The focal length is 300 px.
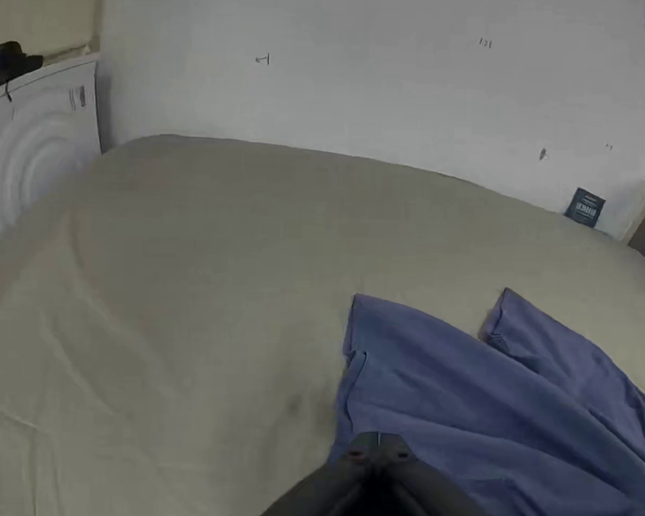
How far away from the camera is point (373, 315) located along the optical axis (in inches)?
13.38

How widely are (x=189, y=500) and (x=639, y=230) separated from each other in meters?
1.583

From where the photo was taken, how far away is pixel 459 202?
72.3 cm

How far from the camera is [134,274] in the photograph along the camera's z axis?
15.08 inches

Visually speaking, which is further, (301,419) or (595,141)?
(595,141)

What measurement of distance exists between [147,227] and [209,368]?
310mm

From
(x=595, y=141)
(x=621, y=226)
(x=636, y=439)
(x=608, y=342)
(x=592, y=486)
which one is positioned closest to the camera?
(x=592, y=486)

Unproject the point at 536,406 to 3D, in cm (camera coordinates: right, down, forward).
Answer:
(22.4, 15.2, 23.6)

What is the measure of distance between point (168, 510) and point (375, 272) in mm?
384

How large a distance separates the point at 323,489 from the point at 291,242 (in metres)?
0.417

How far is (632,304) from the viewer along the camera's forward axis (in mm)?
472

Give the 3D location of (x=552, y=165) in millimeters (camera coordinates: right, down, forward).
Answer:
(800, -379, 858)

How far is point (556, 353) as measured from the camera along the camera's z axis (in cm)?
31.5

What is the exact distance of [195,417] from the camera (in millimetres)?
242

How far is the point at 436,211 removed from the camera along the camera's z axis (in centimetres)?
65.1

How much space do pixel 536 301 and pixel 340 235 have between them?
36.2cm

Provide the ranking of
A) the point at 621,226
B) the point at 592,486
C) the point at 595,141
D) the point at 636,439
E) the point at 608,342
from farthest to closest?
the point at 621,226
the point at 595,141
the point at 608,342
the point at 636,439
the point at 592,486

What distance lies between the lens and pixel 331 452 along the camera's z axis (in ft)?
0.747

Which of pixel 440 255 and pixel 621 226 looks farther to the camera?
pixel 621 226

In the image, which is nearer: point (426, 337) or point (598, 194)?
point (426, 337)

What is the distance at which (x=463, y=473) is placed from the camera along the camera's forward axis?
7.89 inches

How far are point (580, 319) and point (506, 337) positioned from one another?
0.781 feet

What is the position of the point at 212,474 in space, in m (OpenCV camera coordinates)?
(-0.103, 0.174, 0.203)
